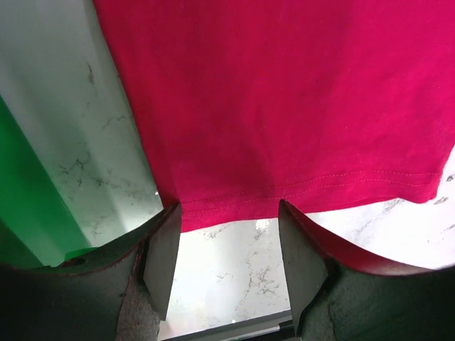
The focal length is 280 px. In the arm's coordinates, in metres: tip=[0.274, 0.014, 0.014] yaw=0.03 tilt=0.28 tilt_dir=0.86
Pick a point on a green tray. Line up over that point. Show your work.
Green tray: at (28, 192)
Spot straight below the gripper: (227, 202)
Offset right in the picture ≈ -0.079 m
Offset up in the picture ≈ 0.036 m
Picture right, in the arm's axes = (cos(yaw), sin(yaw)) = (cos(0.03), sin(0.03)) = (1.000, 0.030)
Picture up, in the arm's axes = (-sin(yaw), cos(yaw)) = (-0.030, 1.000)
Move = offset right × picture right + offset up × picture up = -0.079 × (1.000, 0.030) + 0.036 × (-0.030, 1.000) = (-0.080, 0.034) m
New position = tip + move = (0.274, 0.014) + (-0.080, 0.034) = (0.194, 0.048) m
Length of the move = √((-0.080)² + 0.034²) = 0.087 m
Lined up to begin with (within 0.02 m)? 0.087 ≥ 0.02, so no
